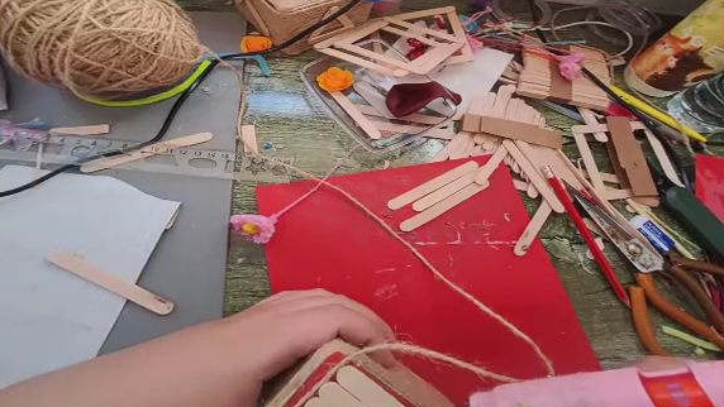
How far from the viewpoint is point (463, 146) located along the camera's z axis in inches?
13.50

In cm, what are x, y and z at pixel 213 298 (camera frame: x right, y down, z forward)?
(-9.8, 7.9, 29.9)

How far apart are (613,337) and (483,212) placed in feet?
0.491

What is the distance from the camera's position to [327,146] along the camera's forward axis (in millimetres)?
337

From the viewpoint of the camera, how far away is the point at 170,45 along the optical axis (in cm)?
26.0

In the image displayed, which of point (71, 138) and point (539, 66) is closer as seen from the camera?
point (71, 138)

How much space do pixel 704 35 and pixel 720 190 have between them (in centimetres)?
19.0

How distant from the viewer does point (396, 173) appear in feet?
1.082

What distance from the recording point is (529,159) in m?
0.343

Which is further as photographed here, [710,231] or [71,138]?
[710,231]

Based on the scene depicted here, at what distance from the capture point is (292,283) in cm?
30.9

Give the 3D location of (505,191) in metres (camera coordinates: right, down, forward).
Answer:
(0.121, -0.013, 0.339)

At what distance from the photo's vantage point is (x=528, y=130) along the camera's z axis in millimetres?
344

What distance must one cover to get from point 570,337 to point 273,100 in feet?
1.104

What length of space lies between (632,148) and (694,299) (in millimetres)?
165

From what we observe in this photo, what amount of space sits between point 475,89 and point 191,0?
11.57 inches

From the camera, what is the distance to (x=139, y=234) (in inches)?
11.65

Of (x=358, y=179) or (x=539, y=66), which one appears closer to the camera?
(x=358, y=179)

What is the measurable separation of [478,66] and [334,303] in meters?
0.293

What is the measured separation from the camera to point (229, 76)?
32.9cm

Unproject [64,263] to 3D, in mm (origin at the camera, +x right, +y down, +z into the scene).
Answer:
(-193, 48, 291)
